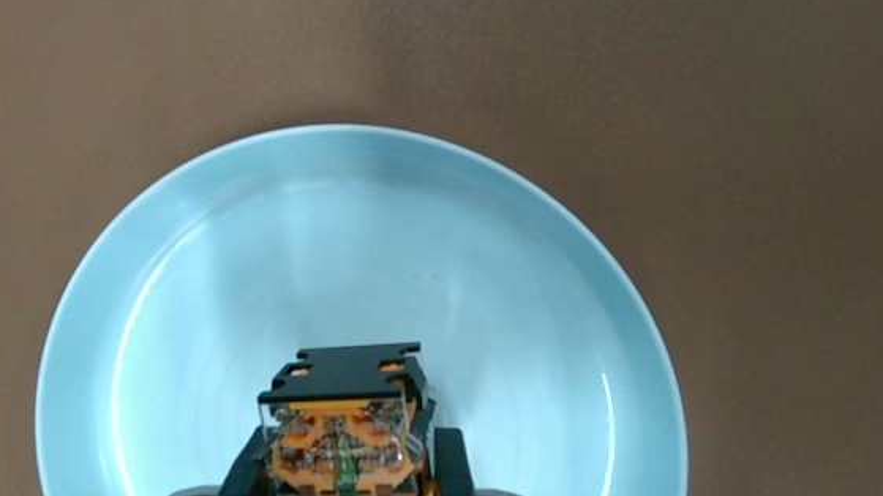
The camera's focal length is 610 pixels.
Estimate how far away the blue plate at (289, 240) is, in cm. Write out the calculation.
Actual size ≈ 17.0 cm
Opposite edges: (55, 317), (664, 346)
Size in the image = √((664 − 55)² + (346 − 317)²) = 610 px
Depth = focal length × actual size ÷ size in the image = 610 × 17.0 ÷ 610 = 17.0 cm
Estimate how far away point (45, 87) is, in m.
0.192
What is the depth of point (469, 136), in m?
0.177
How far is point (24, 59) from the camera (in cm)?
19.2
